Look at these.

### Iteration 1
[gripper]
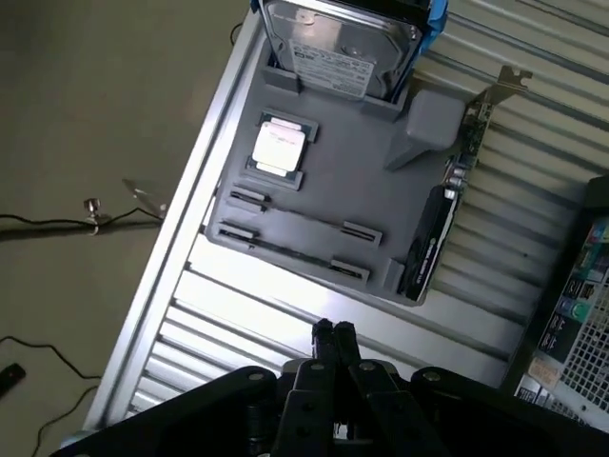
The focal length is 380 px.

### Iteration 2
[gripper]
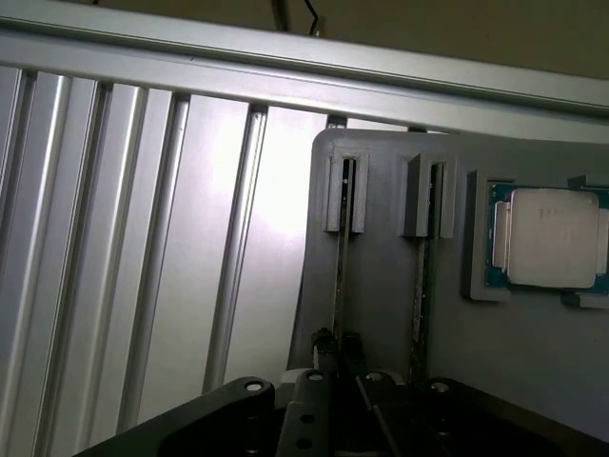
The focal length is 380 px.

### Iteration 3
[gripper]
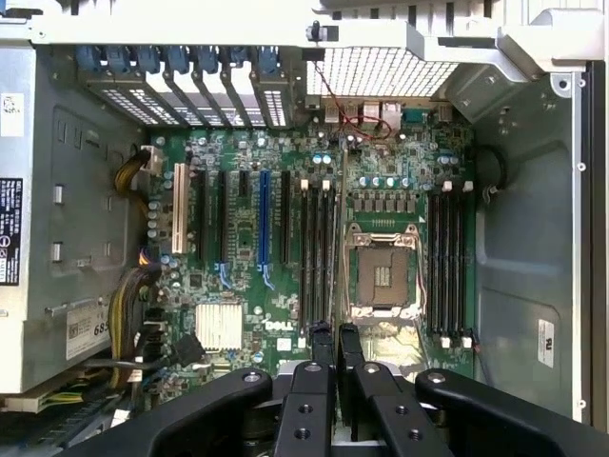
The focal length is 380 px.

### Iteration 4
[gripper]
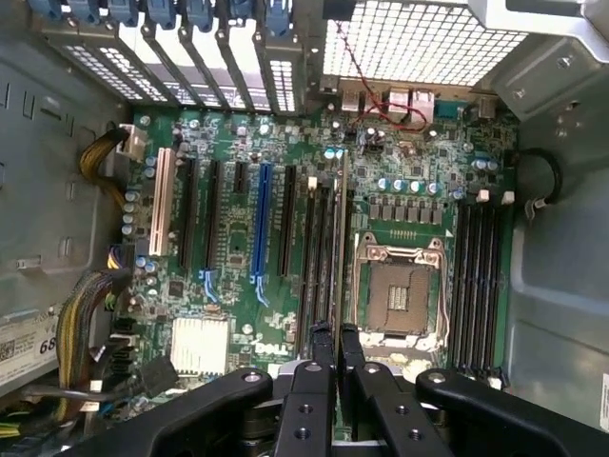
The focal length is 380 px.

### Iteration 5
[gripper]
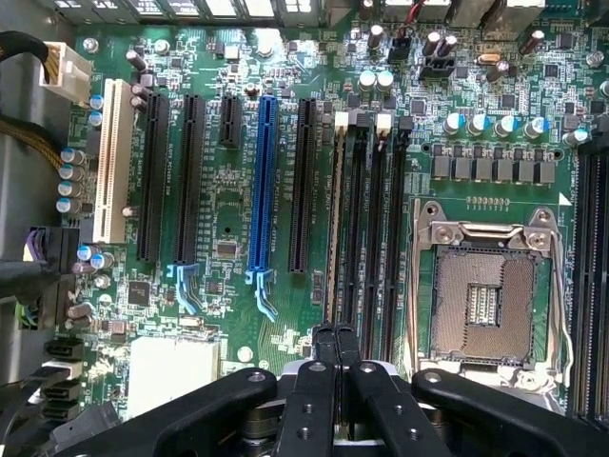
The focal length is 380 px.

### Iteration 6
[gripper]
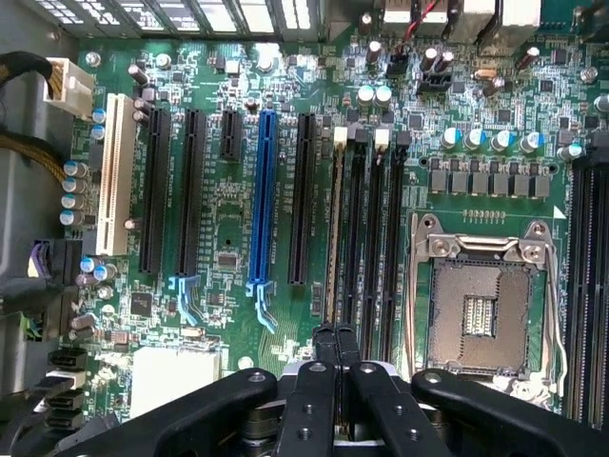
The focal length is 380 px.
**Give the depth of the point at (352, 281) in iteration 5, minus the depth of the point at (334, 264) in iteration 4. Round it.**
-4 in

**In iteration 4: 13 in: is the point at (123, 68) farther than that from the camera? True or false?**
false

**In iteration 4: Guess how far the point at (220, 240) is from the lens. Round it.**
12 in

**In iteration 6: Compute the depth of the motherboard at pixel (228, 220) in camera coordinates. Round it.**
8 in

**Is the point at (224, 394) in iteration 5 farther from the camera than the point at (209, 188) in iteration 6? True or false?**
false

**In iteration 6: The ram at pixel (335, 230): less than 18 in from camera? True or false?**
true

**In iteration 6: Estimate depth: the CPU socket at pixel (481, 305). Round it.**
8 in

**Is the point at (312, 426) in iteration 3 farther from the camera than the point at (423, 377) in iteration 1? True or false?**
false

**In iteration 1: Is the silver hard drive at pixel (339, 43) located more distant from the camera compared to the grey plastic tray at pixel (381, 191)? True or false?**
false

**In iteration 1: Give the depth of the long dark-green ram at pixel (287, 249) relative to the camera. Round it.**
14 in

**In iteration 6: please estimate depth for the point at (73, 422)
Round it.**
8 in

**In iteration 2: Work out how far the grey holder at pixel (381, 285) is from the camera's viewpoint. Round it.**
7 in

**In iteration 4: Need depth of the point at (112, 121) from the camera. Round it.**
12 in

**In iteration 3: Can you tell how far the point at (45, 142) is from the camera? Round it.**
9 in

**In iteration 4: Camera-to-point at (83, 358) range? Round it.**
9 in

